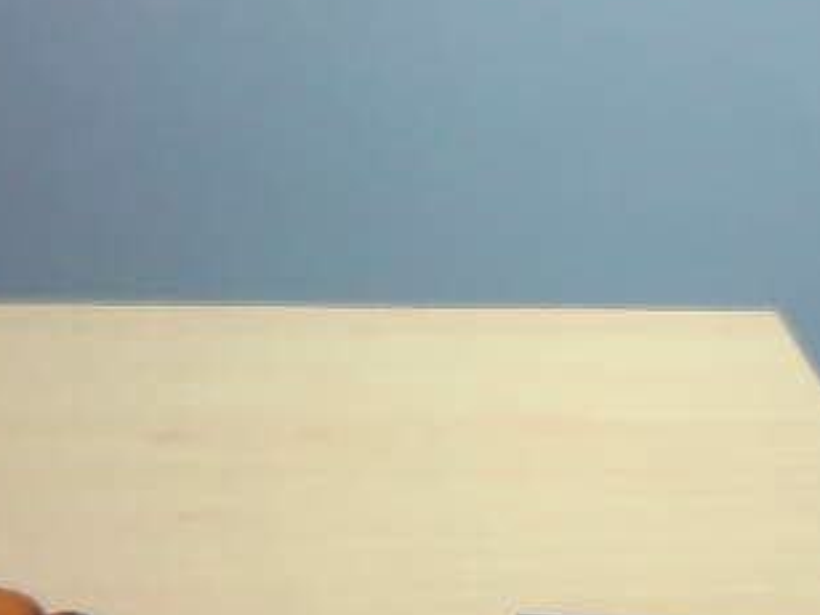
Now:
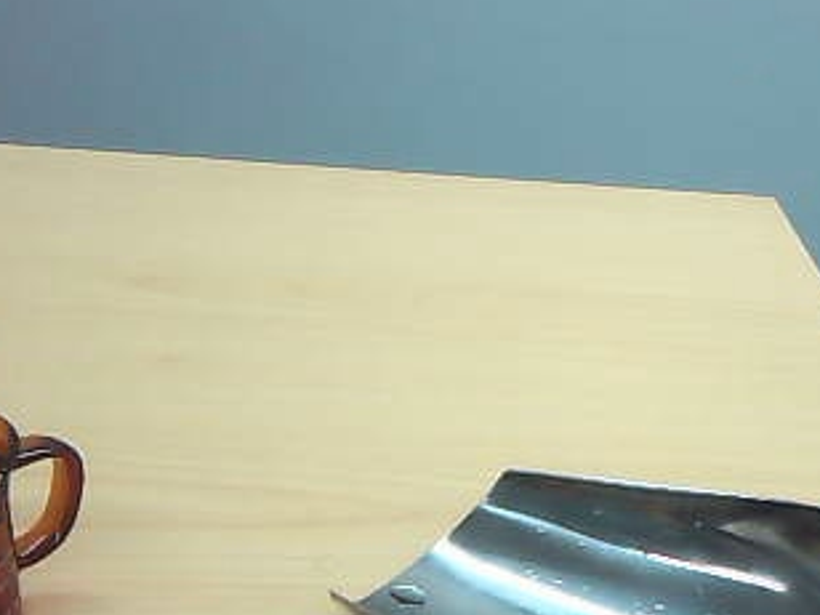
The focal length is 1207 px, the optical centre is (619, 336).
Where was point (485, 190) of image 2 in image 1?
[490, 323]
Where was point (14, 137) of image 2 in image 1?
[34, 284]
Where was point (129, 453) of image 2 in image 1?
out of view
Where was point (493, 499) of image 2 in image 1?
out of view
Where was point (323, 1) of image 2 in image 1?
[330, 136]
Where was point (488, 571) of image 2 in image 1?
out of view
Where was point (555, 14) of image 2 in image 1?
[555, 135]
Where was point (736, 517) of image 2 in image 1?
out of view
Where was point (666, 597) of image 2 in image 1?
out of view
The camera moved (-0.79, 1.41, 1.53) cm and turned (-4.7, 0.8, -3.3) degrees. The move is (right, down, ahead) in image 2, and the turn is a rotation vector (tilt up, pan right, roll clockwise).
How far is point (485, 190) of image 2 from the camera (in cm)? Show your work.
Match in image 1: (490, 323)
Lens distortion: small
With the camera's turn undone = (490, 323) rotated by (4.7, -0.8, 3.3) degrees = (476, 216)
Disparity in y = 216 - 190 = 26 px
Pixels from centre = 216 - 336 = -120 px
Depth = (focal length * move down - pixels from centre * move ahead) / disparity = (1207 * 1.41 - (-120) * 1.53) / 26 = (1701.87 - (-183.6)) / 26 = 1885.47 / 26 = 72.5 cm
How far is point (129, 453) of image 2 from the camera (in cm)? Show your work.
Match in image 1: out of view, so can't triangulate
Depth by eye ~ 43.7 cm
